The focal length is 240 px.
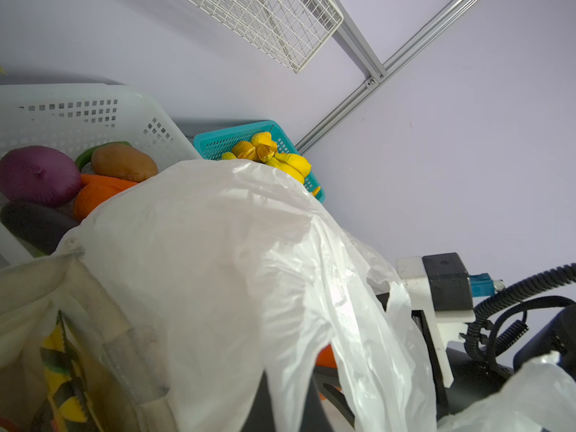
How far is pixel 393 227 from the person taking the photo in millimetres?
698

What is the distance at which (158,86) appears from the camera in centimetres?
45.9

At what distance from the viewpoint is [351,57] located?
59.7 centimetres

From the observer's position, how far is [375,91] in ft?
2.32

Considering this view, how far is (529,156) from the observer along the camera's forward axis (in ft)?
1.70

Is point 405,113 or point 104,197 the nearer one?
point 104,197

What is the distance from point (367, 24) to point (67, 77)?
1.875 feet

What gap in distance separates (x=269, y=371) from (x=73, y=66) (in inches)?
20.13

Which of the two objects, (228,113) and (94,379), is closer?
(94,379)

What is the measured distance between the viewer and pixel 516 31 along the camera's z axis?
0.52 m

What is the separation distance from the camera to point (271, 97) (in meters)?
0.61

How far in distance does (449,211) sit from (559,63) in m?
0.34

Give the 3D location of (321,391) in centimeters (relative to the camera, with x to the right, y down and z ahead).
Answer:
(2.6, 12.9, 19.3)

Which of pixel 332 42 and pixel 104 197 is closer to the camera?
pixel 104 197

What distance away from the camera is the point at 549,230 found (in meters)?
0.51

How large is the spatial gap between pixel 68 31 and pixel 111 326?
0.41m

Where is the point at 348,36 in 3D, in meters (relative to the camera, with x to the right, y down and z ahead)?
(0.128, -0.355, 0.508)

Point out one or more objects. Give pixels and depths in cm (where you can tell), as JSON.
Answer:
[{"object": "purple onion", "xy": [37, 175], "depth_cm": 28.3}, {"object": "orange", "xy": [323, 355]}]
